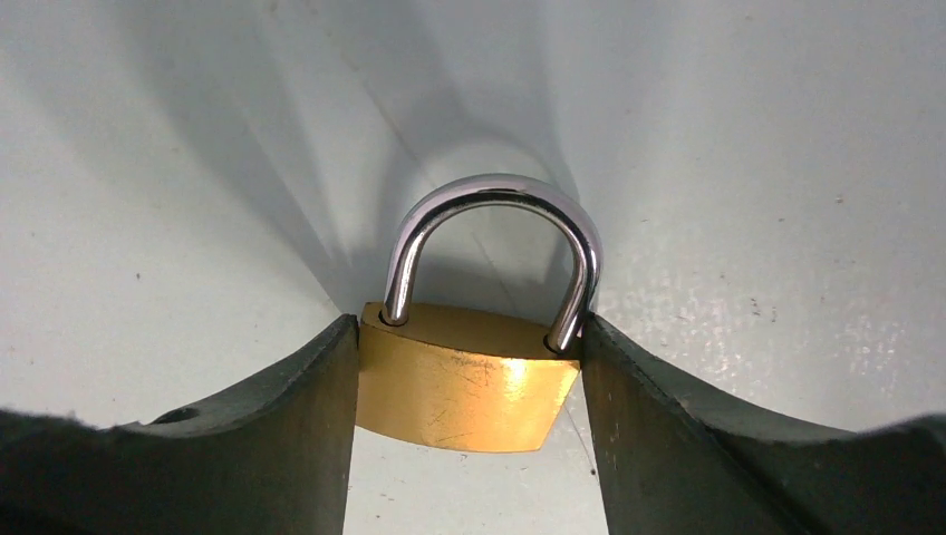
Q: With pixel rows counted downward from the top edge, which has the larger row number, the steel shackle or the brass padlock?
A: The brass padlock.
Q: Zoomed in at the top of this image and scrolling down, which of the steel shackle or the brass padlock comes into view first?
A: The steel shackle.
